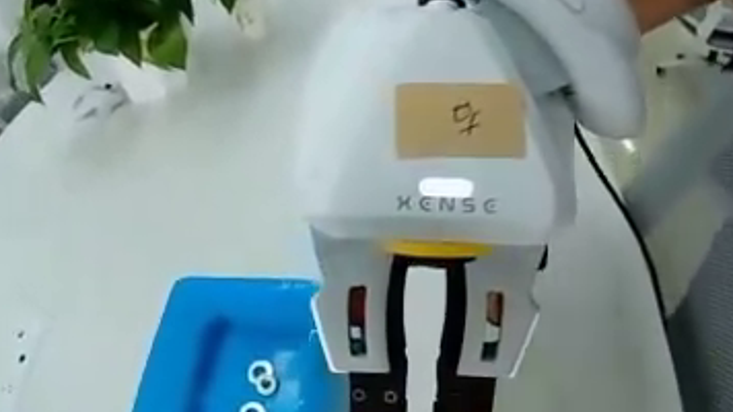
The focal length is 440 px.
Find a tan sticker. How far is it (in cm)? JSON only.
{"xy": [443, 118], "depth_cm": 8.0}
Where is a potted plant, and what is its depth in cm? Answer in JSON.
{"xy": [114, 5], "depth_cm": 38.5}
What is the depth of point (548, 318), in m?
0.310
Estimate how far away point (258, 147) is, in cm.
46.2
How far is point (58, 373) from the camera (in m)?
0.286
